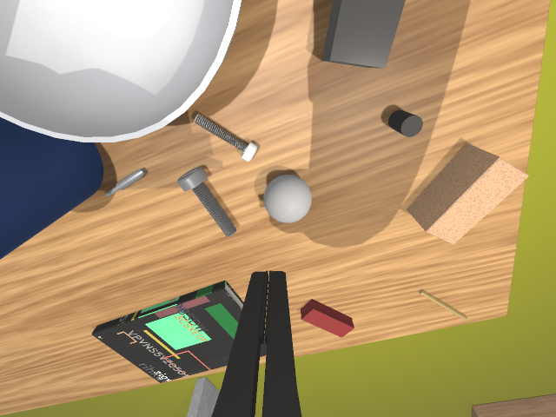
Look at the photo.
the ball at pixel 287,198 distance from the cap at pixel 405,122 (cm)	10
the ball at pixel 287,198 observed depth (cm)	18
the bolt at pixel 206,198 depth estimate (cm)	21
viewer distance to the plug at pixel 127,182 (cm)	21
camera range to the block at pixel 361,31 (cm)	14
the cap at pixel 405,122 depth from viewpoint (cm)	17
